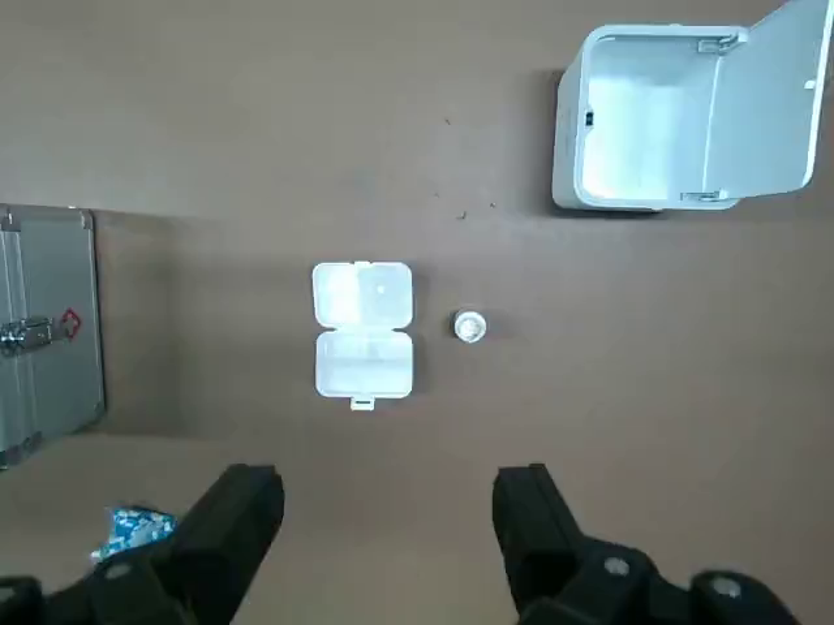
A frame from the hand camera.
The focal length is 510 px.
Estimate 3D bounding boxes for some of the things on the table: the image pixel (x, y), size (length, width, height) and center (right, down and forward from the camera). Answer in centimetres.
1. small white plastic case: [364, 358]; [16.3, 10.9, 2.5]; [-5.9, 2.4, 57.4] cm

